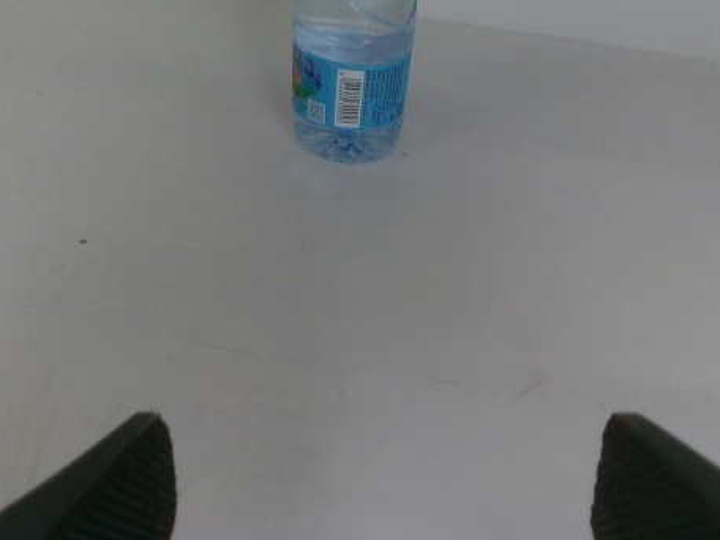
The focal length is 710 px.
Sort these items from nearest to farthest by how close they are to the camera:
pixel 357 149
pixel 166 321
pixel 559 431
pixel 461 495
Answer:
pixel 461 495
pixel 559 431
pixel 166 321
pixel 357 149

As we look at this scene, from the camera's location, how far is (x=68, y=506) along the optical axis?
8.4cm

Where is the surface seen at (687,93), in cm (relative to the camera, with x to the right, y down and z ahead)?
(23.3, -12.5, 51.2)

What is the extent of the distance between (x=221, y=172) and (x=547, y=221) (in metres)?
0.176

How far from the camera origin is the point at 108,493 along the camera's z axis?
0.090 metres

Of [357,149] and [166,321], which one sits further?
[357,149]

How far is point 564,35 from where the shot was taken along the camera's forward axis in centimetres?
56.7

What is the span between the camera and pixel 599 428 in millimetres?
280

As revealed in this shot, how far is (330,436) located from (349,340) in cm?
5.0

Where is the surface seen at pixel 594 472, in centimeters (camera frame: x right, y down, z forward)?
(8.6, 7.5, 26.5)

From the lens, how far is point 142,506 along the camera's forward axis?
0.334ft

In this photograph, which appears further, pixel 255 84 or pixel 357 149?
pixel 255 84

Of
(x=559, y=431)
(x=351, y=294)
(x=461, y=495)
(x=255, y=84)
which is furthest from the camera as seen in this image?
(x=255, y=84)

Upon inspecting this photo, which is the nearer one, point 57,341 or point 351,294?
point 57,341

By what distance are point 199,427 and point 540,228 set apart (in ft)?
0.676

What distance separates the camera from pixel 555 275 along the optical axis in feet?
1.141

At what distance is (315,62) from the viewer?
0.368 m

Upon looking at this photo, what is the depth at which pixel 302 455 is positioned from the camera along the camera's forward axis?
0.847 ft

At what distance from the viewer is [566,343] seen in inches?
12.34

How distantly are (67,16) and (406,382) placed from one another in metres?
0.389

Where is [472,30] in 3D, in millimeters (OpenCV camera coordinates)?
(88, -186, 559)

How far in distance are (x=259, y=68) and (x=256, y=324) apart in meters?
0.237

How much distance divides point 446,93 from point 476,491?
298 millimetres
